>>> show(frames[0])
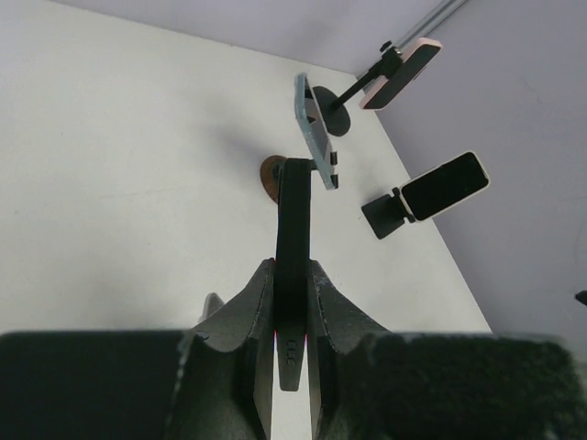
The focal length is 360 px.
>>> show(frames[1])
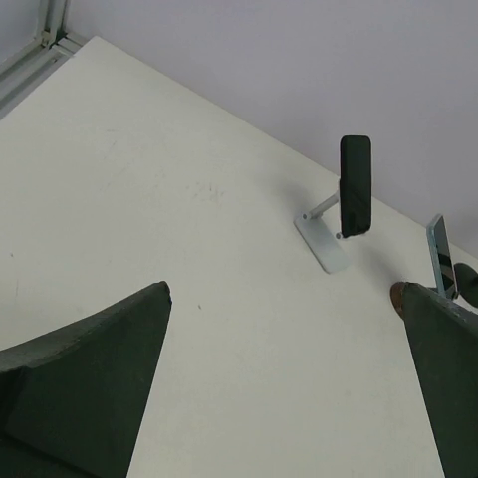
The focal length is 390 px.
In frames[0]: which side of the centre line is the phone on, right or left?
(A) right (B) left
A

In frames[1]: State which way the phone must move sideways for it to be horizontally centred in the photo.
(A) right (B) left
B

